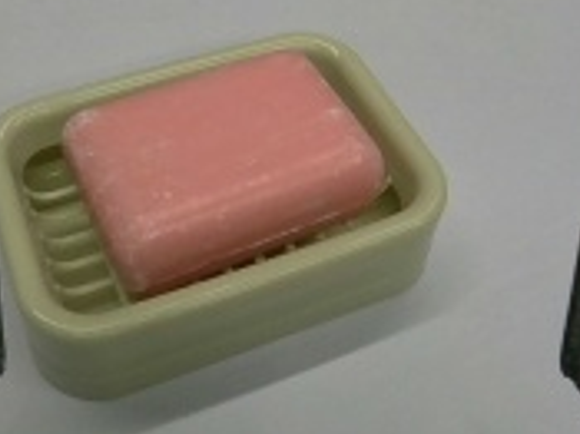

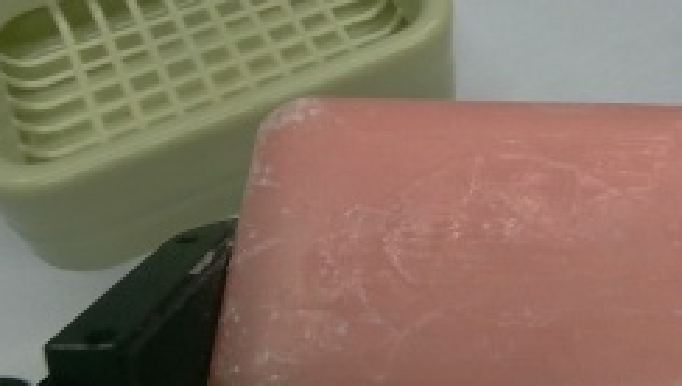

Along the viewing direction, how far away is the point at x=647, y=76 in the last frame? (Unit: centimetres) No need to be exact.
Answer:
18 centimeters
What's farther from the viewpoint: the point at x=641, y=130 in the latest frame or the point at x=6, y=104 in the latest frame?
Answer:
the point at x=6, y=104 in the latest frame
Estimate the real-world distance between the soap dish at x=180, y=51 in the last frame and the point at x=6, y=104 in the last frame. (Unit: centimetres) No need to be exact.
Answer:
4 centimeters
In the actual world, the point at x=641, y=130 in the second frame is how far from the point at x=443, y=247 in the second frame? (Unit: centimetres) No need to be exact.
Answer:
3 centimeters
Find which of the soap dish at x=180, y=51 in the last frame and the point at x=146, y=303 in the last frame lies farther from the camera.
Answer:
the soap dish at x=180, y=51 in the last frame
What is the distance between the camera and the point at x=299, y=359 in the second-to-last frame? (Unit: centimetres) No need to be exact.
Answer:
21 centimeters
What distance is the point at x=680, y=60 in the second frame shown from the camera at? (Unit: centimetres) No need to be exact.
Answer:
18 centimeters
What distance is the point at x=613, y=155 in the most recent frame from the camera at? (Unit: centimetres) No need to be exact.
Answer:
8 centimeters
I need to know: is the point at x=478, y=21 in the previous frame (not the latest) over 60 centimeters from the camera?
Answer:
no
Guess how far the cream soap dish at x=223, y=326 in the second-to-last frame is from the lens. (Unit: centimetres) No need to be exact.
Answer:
19 centimeters
